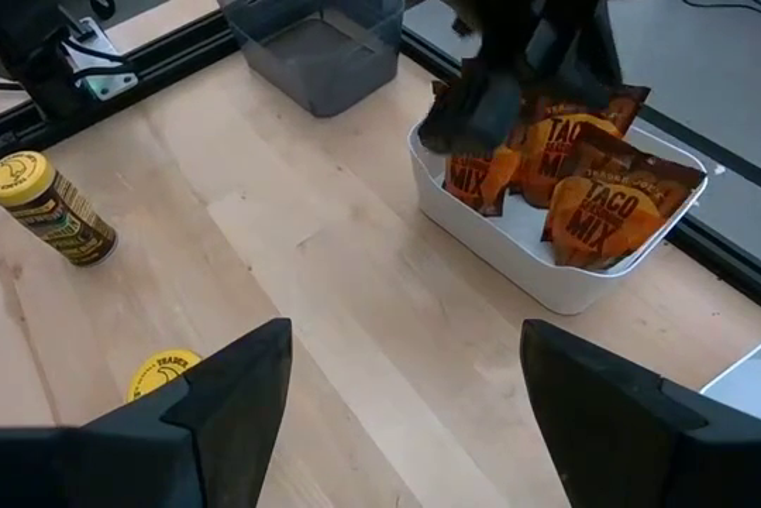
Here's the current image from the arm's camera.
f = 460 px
Question: What's the lateral misalignment of the carried packet at (625, 189) relative to the jaws? Give it in centimeters. Format: JSON Use signs: + is left.
Answer: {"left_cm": -16.7}

Question: Compute the distance along the gripper's forward axis from the finger tips to the carried packet at (625, 189). Give it in centimeters. Format: JSON
Answer: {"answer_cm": 20.8}

